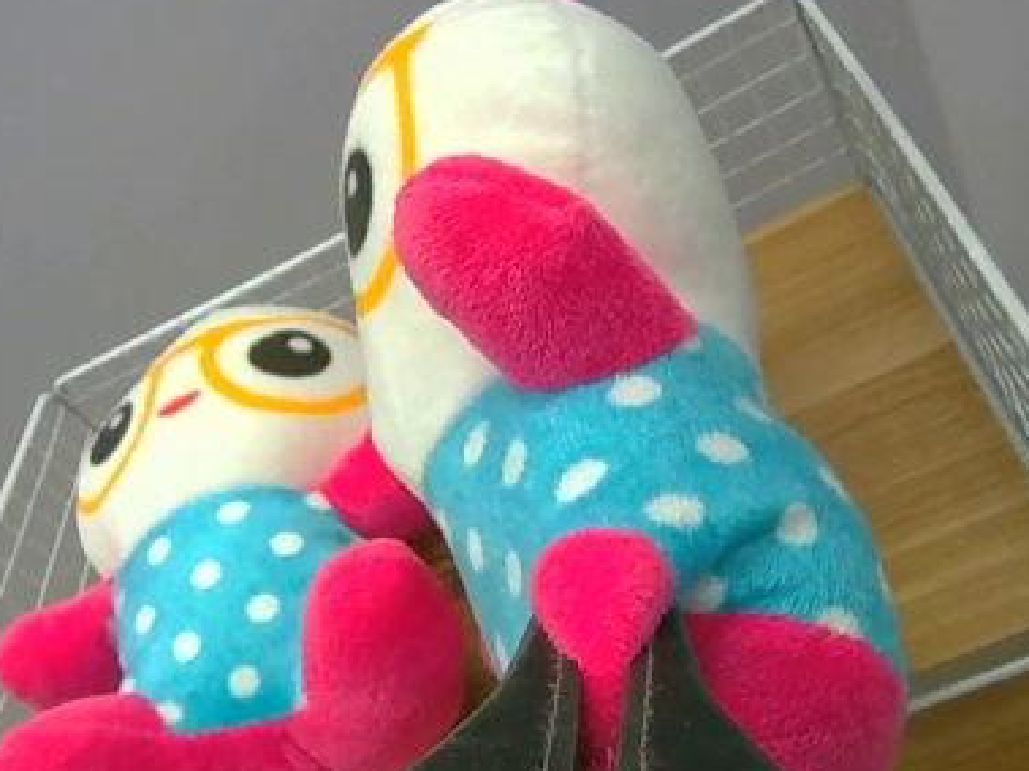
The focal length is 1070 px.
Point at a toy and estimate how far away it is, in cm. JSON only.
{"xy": [604, 462], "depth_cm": 14.6}
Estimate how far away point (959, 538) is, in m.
0.258
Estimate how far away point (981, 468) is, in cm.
26.8
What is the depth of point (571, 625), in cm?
12.4
